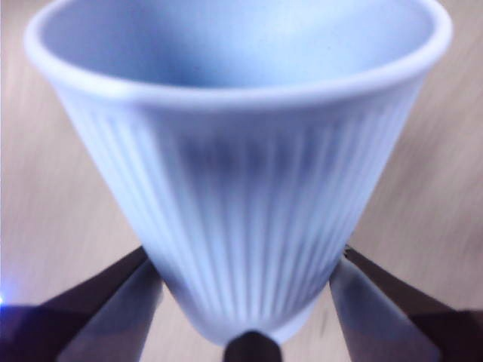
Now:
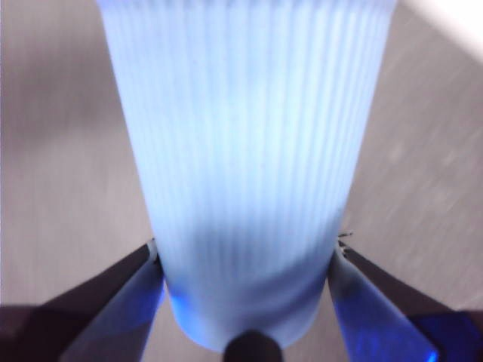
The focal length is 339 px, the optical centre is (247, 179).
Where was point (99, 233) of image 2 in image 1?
[5, 122]
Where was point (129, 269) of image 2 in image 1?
on the gripper
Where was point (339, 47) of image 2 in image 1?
moved
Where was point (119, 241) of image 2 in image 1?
[29, 129]
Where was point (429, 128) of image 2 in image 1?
out of view
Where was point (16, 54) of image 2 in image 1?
out of view
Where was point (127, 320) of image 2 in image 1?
on the gripper
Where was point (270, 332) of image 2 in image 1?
moved
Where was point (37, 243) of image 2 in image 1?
out of view
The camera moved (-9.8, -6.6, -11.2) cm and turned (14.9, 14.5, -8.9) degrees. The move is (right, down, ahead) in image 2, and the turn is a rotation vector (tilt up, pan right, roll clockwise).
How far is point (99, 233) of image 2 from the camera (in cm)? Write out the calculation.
In image 1: (5, 122)
Lens distortion: small
Corrected for the turn = (5, 122) rotated by (-14.9, -14.5, 8.9) degrees = (-138, 155)
Parallax in x = -138 - 99 = -237 px
Pixels from centre = -138 - 247 = -385 px
Depth = (focal length * move right - pixels from centre * move ahead) / parallax = (339 * (-9.8) - (-385) * (-11.2)) / (-237) = (-3322.2 - 4312) / (-237) = -7634.2 / (-237) = 32.2 cm
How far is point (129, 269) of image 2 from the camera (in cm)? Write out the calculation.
In image 1: it moves with the camera, so can't triangulate
Estimated depth ~ 9.9 cm
